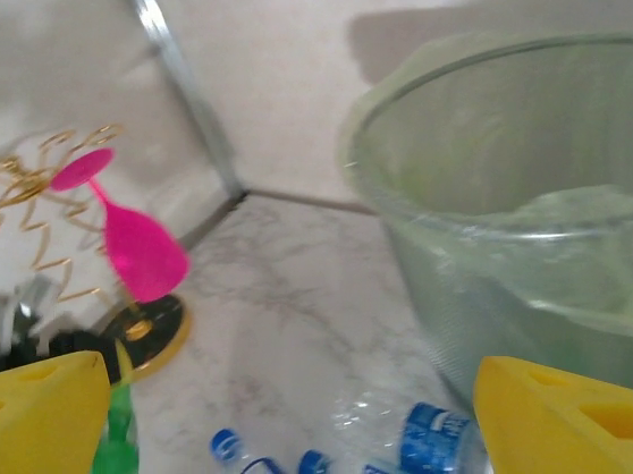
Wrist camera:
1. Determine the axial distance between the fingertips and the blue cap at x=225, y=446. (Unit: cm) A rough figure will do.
Estimated 25 cm.
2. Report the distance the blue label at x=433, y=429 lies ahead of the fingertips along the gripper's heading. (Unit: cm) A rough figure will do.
19 cm forward.
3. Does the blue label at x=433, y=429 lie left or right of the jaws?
Right, that's it.
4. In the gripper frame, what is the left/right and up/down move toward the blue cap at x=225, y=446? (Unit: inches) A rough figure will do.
In the tool frame, pointing the fingers straight at the blue cap at x=225, y=446 calls for a shift of 3 in to the left and 14 in down.
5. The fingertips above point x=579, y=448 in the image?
Yes.
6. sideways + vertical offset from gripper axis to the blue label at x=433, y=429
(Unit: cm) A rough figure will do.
It's 12 cm to the right and 26 cm down in the gripper's frame.
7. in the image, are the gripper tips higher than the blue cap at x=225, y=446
Yes.
